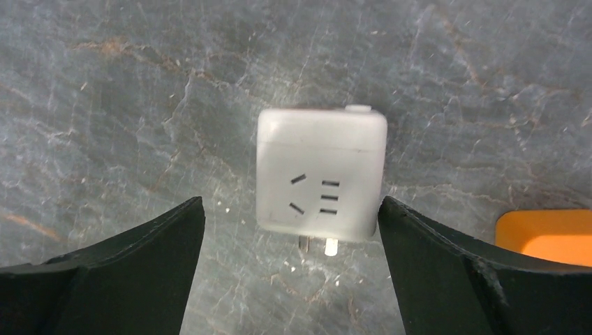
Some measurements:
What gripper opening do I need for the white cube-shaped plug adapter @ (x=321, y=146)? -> ~5.5 centimeters.
